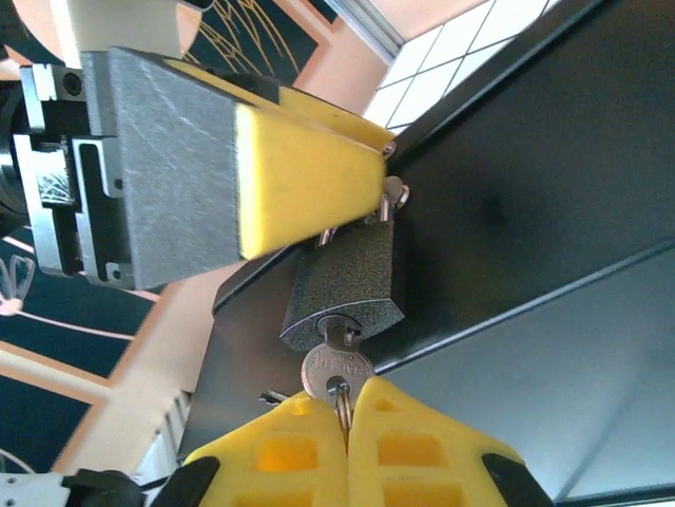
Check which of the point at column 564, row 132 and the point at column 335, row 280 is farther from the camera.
point at column 335, row 280
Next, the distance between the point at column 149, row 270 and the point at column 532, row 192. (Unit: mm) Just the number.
93
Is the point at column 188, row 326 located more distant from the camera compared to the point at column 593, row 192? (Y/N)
Y
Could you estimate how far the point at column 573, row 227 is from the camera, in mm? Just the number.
79
